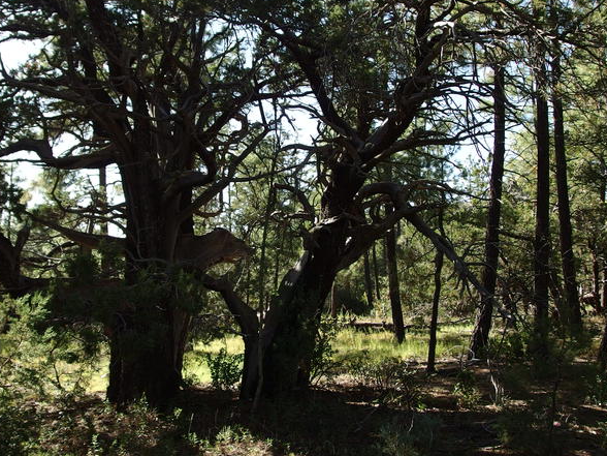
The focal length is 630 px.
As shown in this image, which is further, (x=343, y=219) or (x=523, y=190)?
(x=523, y=190)

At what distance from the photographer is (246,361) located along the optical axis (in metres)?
10.6

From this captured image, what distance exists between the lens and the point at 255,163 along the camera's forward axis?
16.3 metres

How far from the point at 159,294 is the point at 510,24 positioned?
6409 mm

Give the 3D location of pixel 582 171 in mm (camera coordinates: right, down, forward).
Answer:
(6675, -1373, 15519)

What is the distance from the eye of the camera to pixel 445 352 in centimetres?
1564

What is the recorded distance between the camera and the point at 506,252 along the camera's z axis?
14083 millimetres

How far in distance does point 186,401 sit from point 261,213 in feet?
13.2

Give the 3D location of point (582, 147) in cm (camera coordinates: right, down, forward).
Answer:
(719, -209, 1668)

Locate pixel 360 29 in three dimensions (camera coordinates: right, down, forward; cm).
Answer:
(81, -281, 890)

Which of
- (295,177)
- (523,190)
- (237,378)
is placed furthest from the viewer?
(523,190)

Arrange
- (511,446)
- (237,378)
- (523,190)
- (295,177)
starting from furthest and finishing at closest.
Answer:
1. (523,190)
2. (237,378)
3. (295,177)
4. (511,446)

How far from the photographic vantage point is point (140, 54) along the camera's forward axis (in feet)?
32.3

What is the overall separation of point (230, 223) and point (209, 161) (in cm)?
421

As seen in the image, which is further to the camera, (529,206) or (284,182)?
(529,206)

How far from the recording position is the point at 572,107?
1101 cm

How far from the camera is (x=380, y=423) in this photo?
30.2 feet

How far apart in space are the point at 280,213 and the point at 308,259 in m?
1.28

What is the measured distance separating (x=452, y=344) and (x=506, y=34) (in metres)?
10.3

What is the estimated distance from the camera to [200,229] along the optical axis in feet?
55.2

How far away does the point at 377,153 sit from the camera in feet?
34.0

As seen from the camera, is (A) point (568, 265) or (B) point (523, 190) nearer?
(A) point (568, 265)

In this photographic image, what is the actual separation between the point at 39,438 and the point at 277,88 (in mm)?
6701
